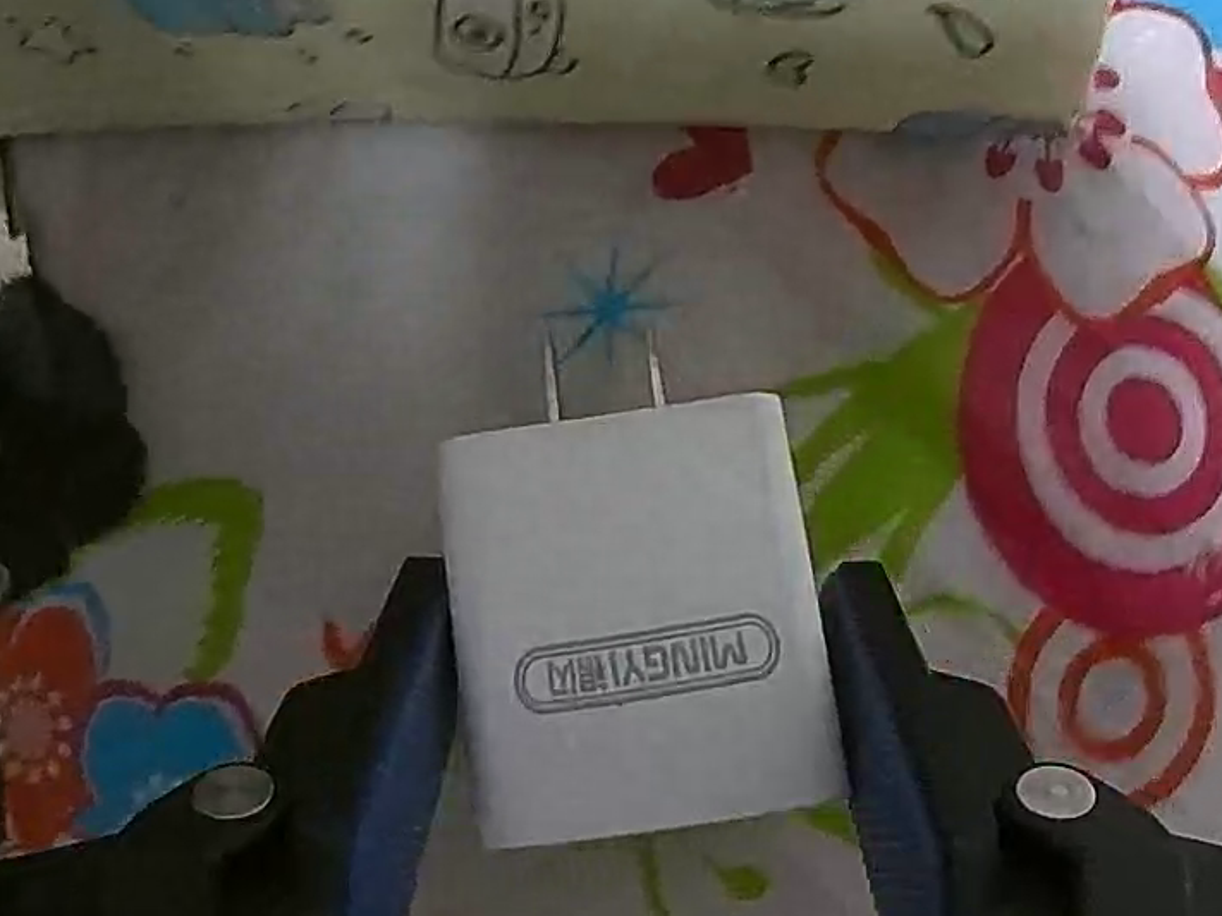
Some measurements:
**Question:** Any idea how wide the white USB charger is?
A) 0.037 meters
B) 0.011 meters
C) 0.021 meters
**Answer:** A) 0.037 meters

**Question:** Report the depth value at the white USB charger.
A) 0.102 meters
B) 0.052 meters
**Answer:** A) 0.102 meters

